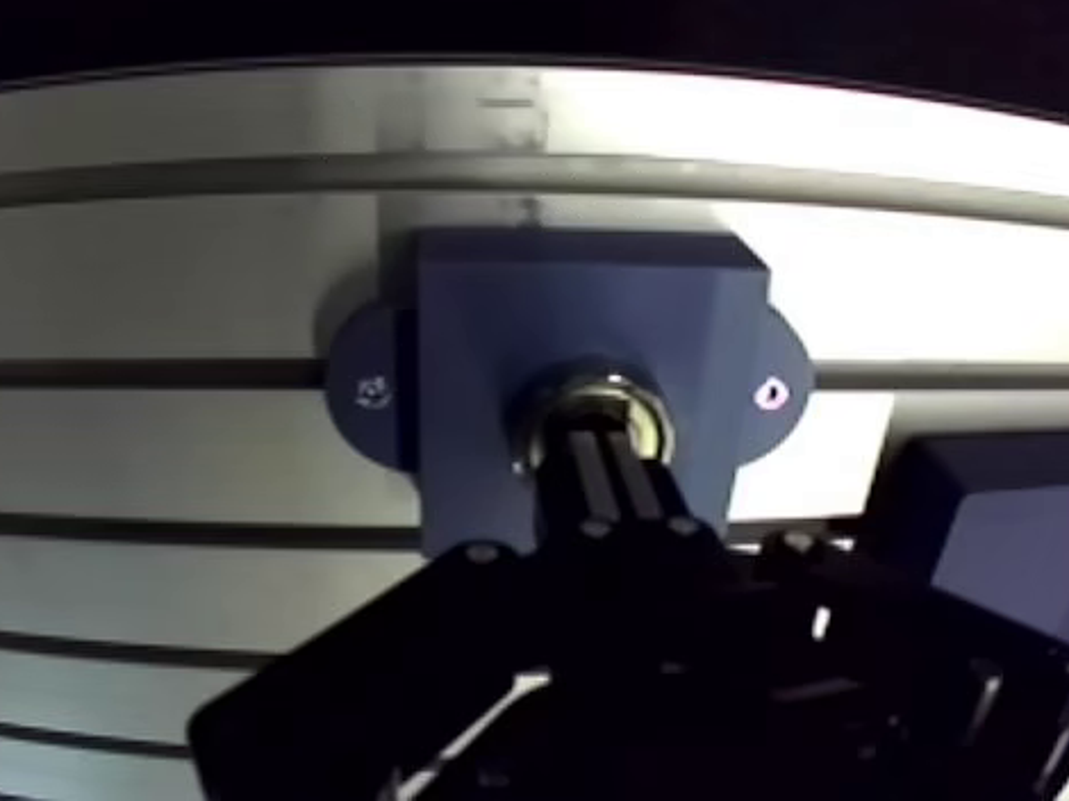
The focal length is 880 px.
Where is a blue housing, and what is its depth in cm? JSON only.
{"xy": [565, 310], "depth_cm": 17.9}
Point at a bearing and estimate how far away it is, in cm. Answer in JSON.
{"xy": [587, 392], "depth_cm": 17.9}
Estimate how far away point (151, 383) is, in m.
0.216
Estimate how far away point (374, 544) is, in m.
0.238
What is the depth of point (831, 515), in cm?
23.2
